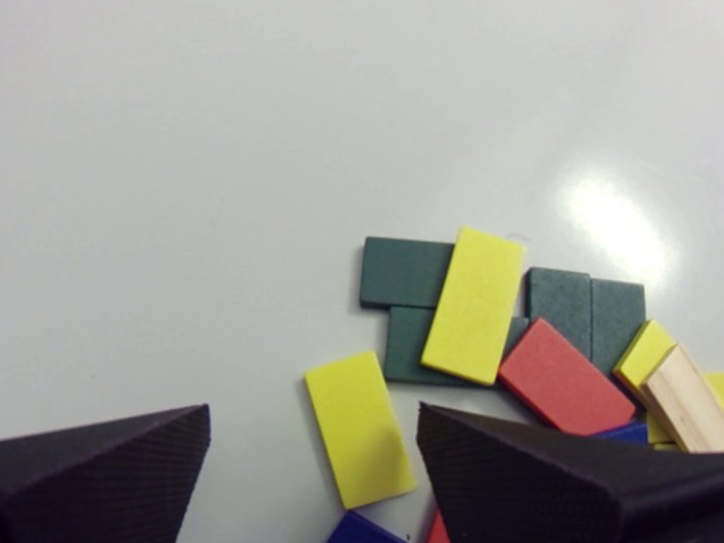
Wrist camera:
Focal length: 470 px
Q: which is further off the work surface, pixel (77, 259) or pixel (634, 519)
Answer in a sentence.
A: It's pixel (634, 519).
